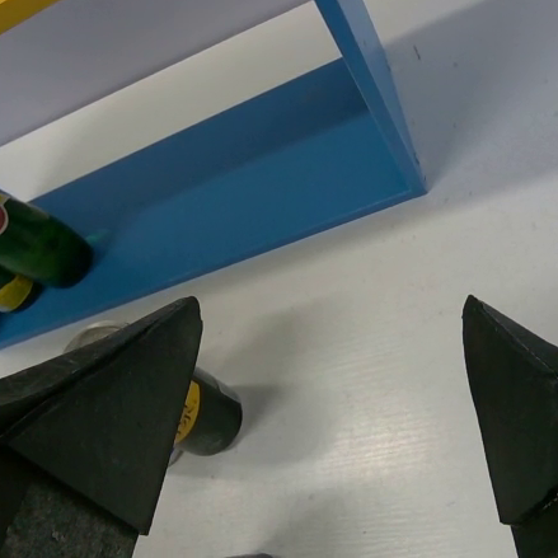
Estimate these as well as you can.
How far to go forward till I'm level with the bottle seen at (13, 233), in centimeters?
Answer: 22.5
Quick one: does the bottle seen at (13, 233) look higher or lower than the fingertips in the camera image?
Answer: higher
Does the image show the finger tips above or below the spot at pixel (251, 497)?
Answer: above
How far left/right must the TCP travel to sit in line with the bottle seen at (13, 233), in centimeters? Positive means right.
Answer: -30.9
